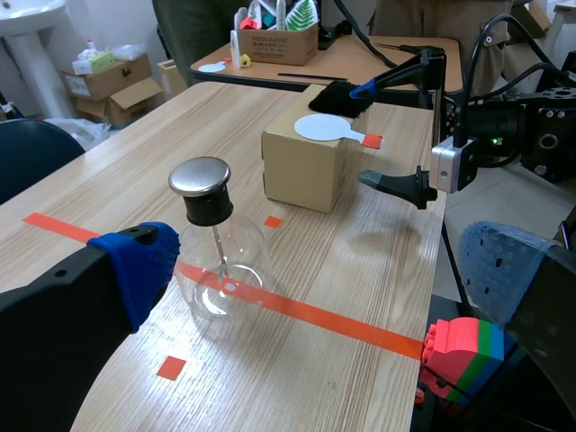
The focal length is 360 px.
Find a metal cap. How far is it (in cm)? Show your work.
Location: (199, 175)
Edge pixels: (169, 184), (229, 169)
Apparent size = √((229 − 169)² + (184 − 169)²) = 62 px
True size ≈ 4.8 cm
Distance from the camera = focal length × true size / apparent size = 360 × 4.8 / 62 = 27.9 cm
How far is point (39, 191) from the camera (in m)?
0.53
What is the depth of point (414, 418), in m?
0.34
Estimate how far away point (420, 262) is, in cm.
41.1
